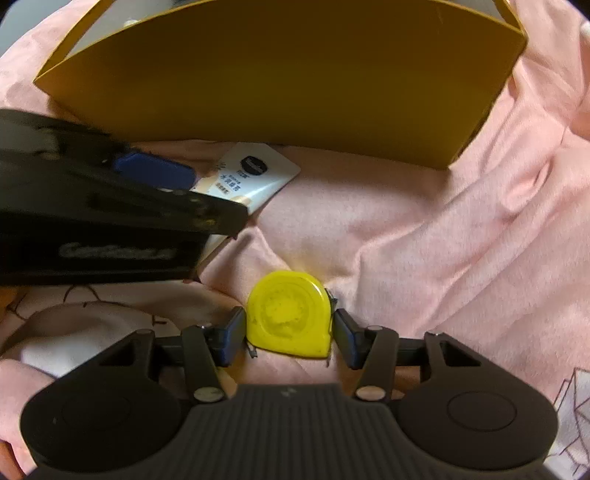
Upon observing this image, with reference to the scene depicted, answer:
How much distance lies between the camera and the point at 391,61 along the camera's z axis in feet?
0.28

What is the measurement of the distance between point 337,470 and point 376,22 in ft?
0.40

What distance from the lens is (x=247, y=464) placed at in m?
0.03

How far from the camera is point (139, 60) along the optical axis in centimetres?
10.0

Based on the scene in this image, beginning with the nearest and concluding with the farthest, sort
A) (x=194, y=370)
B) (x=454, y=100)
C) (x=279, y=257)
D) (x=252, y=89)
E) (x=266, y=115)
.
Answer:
(x=194, y=370)
(x=454, y=100)
(x=252, y=89)
(x=266, y=115)
(x=279, y=257)

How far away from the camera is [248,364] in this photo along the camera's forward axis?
135 mm

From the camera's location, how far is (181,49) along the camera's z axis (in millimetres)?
95

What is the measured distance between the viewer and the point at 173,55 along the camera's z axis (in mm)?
98

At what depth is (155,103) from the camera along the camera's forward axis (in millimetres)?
140

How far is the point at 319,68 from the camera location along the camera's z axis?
0.329ft

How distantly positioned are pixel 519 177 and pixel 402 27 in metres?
0.11

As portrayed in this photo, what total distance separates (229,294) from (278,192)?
0.07 metres

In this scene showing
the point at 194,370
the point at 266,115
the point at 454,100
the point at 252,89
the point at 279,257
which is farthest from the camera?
the point at 279,257

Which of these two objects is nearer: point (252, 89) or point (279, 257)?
point (252, 89)

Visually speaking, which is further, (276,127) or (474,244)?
(276,127)

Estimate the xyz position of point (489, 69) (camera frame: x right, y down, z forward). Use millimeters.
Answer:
(76, -69, 69)

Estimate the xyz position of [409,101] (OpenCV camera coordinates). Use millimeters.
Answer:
(54, -67, 106)

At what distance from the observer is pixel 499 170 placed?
0.12 m

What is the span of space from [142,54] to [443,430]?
178 mm

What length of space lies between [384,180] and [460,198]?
47 millimetres

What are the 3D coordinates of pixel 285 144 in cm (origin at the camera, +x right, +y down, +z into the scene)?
(-0.5, -6.9, 17.3)

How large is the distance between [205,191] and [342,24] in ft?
0.41

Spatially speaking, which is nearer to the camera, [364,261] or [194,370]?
[194,370]
